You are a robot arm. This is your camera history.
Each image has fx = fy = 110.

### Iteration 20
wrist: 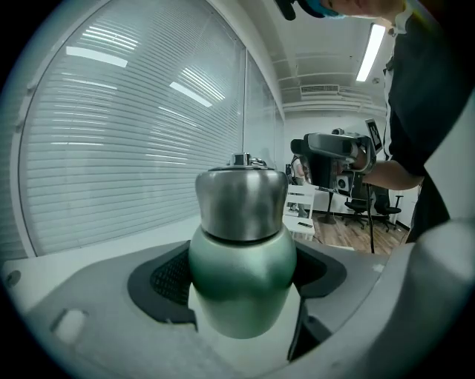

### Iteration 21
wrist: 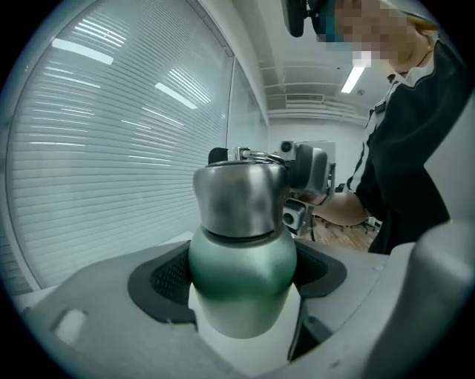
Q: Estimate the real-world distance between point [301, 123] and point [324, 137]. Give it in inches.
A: 30.7
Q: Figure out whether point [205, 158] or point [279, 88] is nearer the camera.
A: point [205, 158]
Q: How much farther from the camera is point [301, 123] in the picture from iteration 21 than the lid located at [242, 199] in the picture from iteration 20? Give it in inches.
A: 106.6
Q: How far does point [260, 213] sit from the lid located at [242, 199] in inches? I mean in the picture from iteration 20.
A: 0.6
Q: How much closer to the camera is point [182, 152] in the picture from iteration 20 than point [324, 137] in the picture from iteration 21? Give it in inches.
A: 83.7
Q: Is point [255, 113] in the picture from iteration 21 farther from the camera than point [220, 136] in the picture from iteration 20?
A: Yes.
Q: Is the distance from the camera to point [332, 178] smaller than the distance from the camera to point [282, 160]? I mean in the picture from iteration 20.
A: Yes.
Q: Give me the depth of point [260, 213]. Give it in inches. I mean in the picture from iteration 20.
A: 2.6
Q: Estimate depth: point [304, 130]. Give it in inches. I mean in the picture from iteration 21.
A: 108.4
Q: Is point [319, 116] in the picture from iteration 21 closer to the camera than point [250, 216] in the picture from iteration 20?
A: No.
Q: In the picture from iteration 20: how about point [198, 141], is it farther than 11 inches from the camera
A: Yes.
